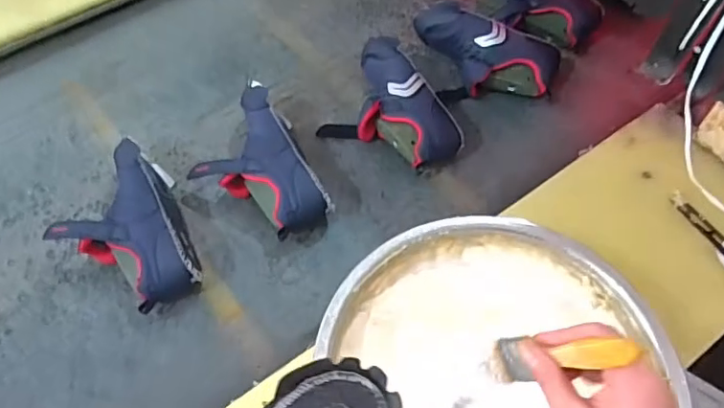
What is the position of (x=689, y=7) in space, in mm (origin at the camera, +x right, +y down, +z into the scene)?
(394, -237, 676)

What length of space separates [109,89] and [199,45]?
6.53 inches

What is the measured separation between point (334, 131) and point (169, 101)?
0.922 ft

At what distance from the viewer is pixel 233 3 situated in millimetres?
1010

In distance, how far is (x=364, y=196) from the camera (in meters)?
0.813

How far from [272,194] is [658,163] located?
525 mm

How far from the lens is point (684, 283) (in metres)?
0.700

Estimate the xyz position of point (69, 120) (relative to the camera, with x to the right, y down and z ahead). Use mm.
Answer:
(-471, -135, 903)

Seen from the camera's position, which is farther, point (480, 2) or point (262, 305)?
point (480, 2)

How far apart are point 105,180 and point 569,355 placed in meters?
0.703

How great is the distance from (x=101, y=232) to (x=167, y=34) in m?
0.425

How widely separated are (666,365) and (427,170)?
408 millimetres

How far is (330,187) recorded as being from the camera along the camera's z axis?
82.1 centimetres

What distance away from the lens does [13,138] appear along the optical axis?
2.894ft

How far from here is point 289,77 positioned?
0.951 metres

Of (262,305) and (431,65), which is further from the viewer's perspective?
(431,65)

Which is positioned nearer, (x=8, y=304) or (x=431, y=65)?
(x=8, y=304)

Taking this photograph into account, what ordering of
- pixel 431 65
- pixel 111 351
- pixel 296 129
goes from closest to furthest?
pixel 111 351 → pixel 296 129 → pixel 431 65

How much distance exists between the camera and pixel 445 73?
97.0 centimetres

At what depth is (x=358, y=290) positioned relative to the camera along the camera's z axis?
23.05 inches

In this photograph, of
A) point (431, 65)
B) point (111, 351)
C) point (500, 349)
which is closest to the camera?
point (500, 349)

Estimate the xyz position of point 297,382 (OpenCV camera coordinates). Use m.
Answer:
(-0.046, 0.126, 0.396)

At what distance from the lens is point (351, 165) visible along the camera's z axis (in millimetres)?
841
